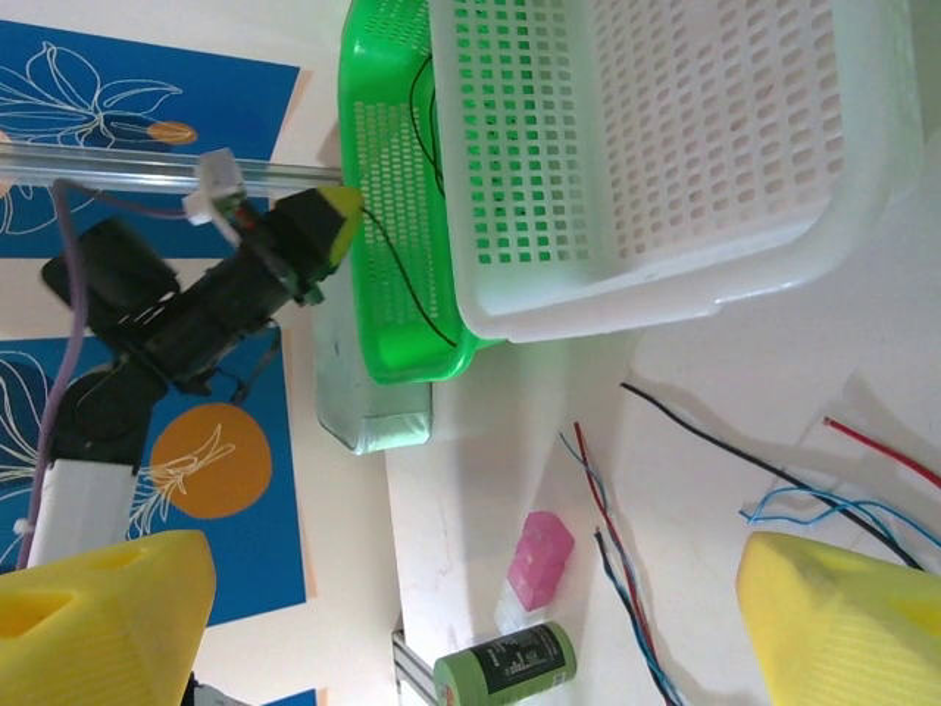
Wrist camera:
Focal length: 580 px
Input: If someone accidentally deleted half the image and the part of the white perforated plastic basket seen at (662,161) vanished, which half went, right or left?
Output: right
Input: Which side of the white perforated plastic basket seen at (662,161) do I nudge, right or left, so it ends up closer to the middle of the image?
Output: right
